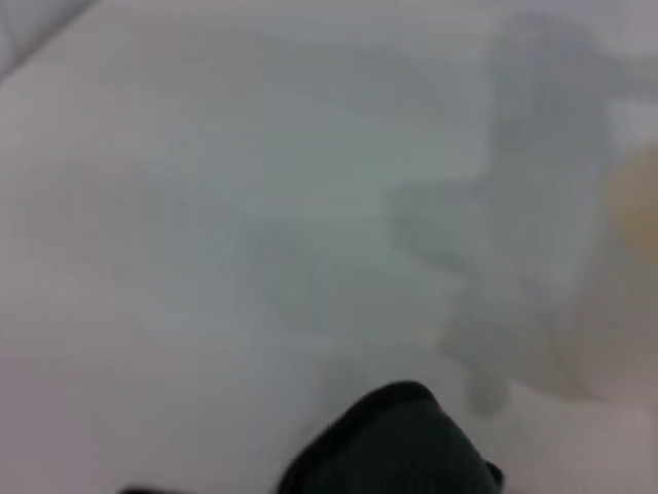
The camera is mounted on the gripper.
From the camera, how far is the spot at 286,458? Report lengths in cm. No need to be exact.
22 centimeters.

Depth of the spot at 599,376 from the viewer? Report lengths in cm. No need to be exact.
23 centimeters.

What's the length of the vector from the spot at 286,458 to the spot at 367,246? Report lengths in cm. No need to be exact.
10 centimeters.

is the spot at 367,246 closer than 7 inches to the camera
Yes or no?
No.

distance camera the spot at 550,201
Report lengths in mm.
303 millimeters.

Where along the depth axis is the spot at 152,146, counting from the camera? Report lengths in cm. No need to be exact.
32 centimeters.

